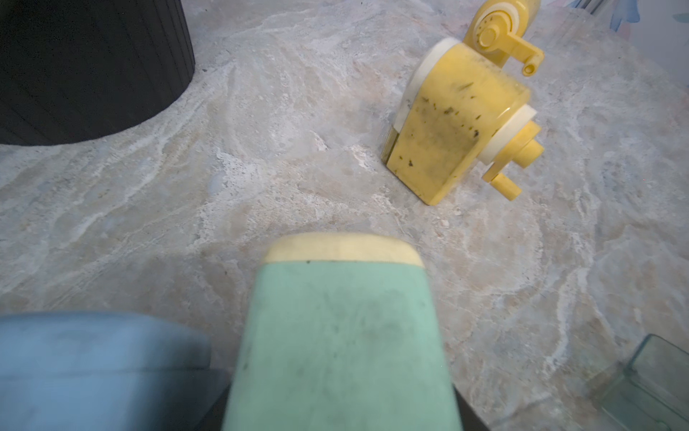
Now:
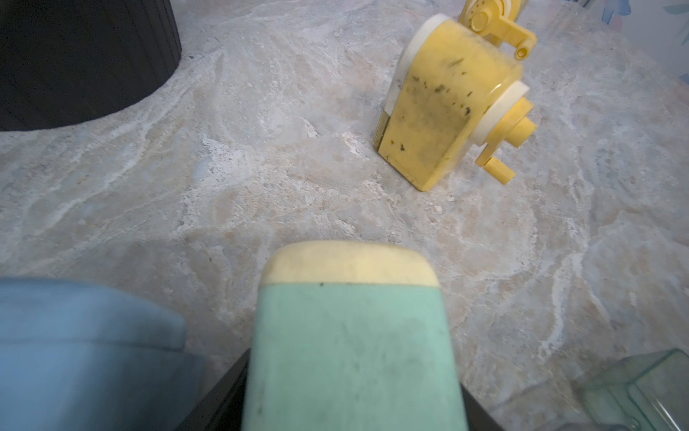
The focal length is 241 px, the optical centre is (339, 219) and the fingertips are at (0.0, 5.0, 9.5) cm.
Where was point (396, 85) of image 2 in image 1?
[406, 104]
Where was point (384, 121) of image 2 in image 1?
[393, 137]
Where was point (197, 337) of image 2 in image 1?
[214, 349]
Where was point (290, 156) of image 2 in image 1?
[301, 169]
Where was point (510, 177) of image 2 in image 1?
[517, 193]
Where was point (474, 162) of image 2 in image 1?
[480, 176]
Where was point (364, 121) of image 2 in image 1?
[373, 134]
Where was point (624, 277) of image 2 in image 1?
[629, 293]
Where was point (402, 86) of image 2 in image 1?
[411, 106]
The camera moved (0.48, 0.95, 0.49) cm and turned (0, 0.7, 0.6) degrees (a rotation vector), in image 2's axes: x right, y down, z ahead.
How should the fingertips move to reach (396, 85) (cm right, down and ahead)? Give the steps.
Same point in image 1: (406, 104)
Lens distortion: small
With the camera's turn undone = (406, 104) rotated by (0, -0.7, -0.6) degrees = (402, 104)
Parallax in y = 104 - 85 = 19 px
Pixels from centre = 104 - 219 = -115 px
Depth = (focal length * move down - pixels from centre * move ahead) / parallax = (241 * 0.95 - (-115) * 0.49) / 19 = (228.95 - (-56.35)) / 19 = 285.3 / 19 = 15.0 cm
Right of the camera ~ 3.6 cm
Down from the camera ~ -7.8 cm
From the fingertips = (right, down, depth) - fingertips = (3.6, -7.8, 15.0) - (0.0, 5.0, 9.5) = (3.6, -12.8, 5.5) cm
Between the fingers? no
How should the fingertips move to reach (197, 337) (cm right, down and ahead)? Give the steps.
Same point in image 1: (214, 349)
Lens distortion: small
With the camera's turn undone = (214, 349) rotated by (0, -0.7, -0.6) degrees = (212, 351)
Parallax in x = 212 - 197 = 15 px
Pixels from centre = 212 - 339 = -127 px
Depth = (focal length * move right - pixels from centre * move ahead) / parallax = (241 * 0.48 - (-127) * 0.49) / 15 = (115.68 - (-62.23)) / 15 = 177.91 / 15 = 11.9 cm
Right of the camera ~ -7.0 cm
Down from the camera ~ 5.4 cm
From the fingertips = (right, down, depth) - fingertips = (-7.0, 5.4, 11.9) - (0.0, 5.0, 9.5) = (-7.0, 0.4, 2.4) cm
Between the fingers? no
